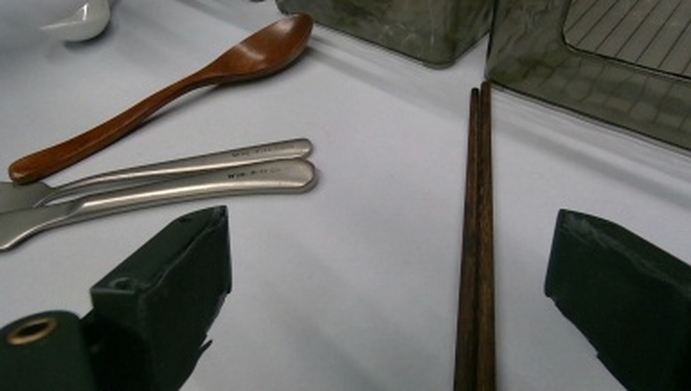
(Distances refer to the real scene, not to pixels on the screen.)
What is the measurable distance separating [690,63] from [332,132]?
0.18m

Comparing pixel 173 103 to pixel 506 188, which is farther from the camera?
pixel 173 103

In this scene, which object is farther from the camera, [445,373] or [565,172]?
[565,172]

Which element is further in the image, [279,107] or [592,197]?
[279,107]

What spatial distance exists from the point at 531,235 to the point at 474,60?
0.387ft

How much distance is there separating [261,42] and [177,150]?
0.08m

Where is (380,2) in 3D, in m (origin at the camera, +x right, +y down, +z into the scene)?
(0.020, -0.107, 0.217)

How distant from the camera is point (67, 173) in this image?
203 millimetres

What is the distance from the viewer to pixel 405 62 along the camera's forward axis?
0.743ft

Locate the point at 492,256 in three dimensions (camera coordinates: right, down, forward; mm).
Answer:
(53, 22, 140)

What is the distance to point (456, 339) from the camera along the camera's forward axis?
125 millimetres

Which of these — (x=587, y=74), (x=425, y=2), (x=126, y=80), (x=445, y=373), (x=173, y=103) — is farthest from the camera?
(x=126, y=80)

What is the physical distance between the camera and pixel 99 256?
166 millimetres

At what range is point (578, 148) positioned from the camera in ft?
0.55

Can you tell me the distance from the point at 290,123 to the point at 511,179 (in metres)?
0.11

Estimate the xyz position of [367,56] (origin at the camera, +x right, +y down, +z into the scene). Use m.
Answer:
(0.014, -0.083, 0.235)

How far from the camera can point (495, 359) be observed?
0.392 ft

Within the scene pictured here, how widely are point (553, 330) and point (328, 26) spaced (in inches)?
8.65

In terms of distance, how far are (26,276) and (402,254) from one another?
158 millimetres

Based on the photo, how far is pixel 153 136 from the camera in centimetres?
21.4

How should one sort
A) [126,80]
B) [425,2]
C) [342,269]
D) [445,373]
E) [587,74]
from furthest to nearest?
[126,80], [425,2], [587,74], [342,269], [445,373]

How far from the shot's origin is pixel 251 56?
227 mm

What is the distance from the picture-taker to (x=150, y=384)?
6.1 cm
